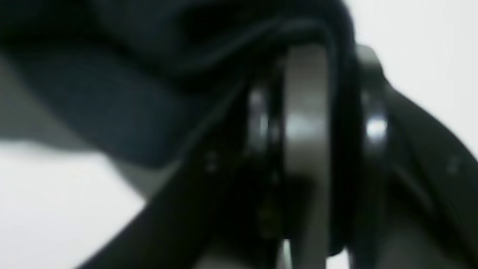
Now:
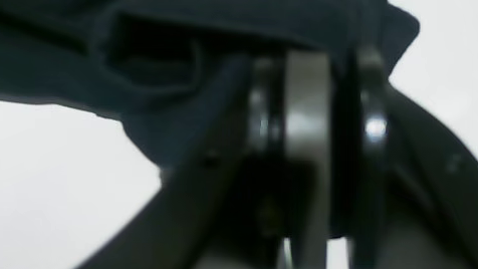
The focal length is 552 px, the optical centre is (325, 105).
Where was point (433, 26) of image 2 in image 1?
out of view
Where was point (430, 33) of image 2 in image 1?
out of view
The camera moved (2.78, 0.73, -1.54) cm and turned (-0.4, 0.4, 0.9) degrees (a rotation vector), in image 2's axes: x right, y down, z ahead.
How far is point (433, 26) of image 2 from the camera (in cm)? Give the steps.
Match in image 1: out of view, so can't triangulate
Depth by eye ≈ 39.5 cm
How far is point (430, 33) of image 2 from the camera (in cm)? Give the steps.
Match in image 1: out of view, so can't triangulate
Depth by eye ≈ 39.4 cm
